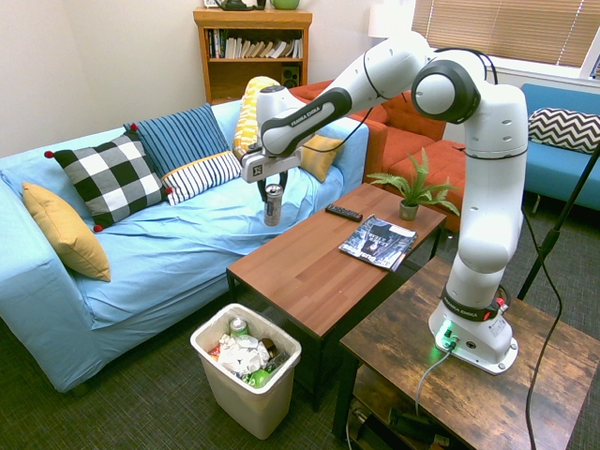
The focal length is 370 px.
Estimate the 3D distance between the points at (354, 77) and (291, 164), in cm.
40.1
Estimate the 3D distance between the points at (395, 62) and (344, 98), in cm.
12.0
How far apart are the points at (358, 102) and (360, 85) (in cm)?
3.5
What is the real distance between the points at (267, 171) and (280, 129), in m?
0.230
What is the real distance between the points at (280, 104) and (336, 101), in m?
0.213
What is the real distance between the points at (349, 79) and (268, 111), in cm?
25.7
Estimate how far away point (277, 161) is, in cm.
109.5
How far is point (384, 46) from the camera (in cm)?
73.6
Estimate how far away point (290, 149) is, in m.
0.895
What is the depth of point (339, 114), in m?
0.805
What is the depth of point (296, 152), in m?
1.118
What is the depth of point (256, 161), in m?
1.043
